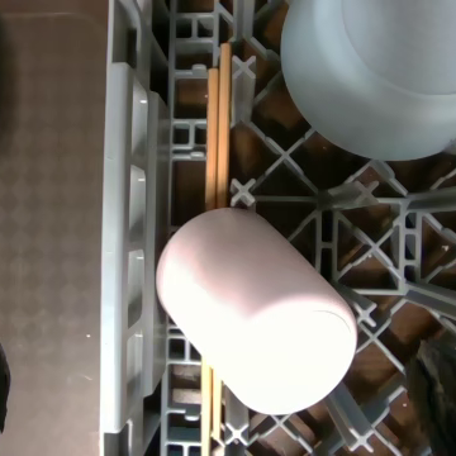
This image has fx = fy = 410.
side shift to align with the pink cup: Right 2 centimetres
